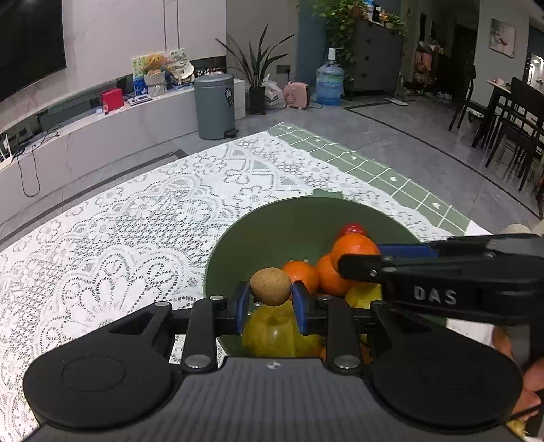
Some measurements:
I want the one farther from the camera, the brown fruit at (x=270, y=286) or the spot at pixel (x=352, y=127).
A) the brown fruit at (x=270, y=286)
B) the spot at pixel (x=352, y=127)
B
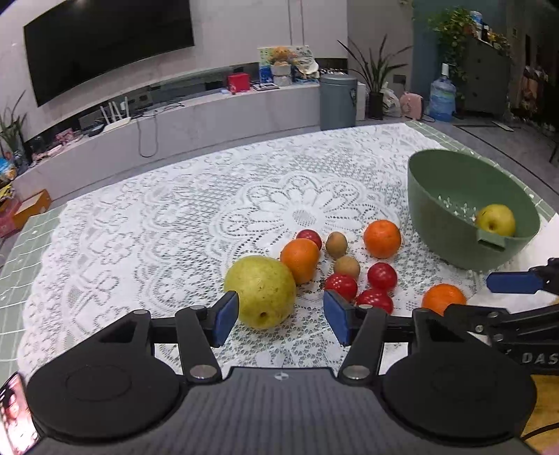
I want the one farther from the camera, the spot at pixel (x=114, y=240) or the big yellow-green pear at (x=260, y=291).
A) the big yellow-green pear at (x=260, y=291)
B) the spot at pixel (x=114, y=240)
B
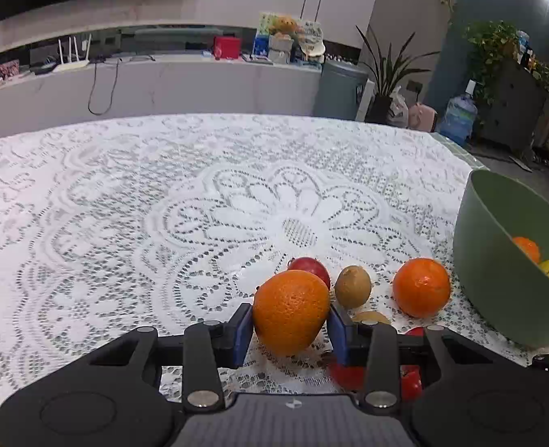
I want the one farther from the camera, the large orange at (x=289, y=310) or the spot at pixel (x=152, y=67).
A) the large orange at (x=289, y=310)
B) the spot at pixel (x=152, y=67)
B
